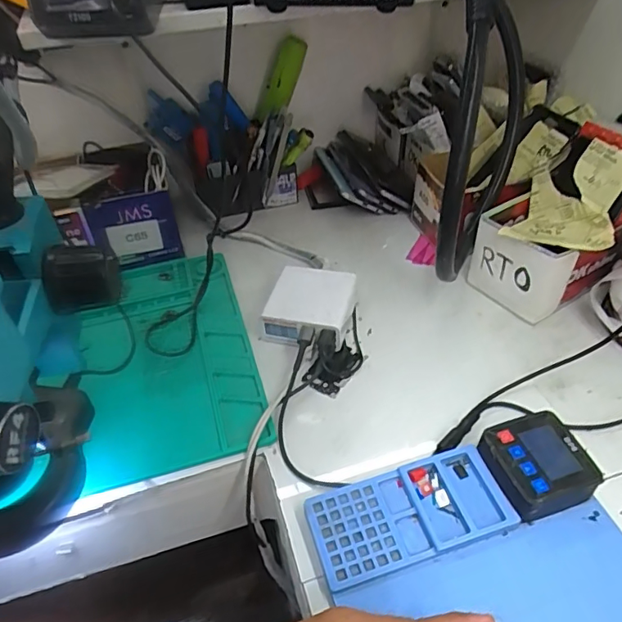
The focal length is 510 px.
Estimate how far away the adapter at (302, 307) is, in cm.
55.8
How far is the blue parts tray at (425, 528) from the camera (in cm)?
39.4
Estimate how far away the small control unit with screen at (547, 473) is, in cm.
40.9
